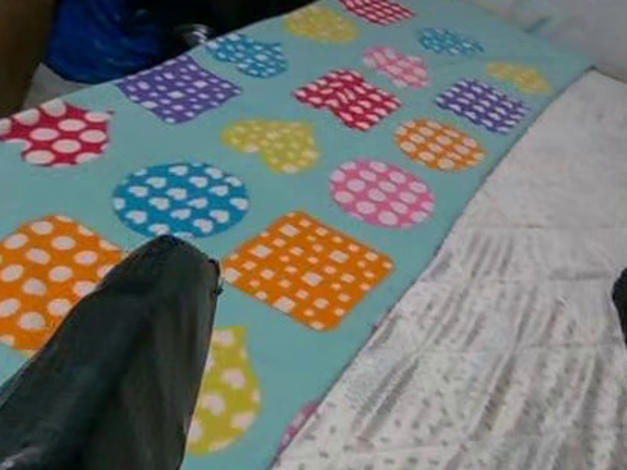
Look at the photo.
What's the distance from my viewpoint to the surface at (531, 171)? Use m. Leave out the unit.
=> 0.823
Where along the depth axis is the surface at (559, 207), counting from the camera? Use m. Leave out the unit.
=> 0.764
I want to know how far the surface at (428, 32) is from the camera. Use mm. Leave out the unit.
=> 1097
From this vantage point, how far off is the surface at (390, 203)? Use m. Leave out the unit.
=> 0.710
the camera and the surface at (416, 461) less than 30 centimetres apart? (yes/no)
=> no
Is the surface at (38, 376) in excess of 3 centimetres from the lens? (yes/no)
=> yes
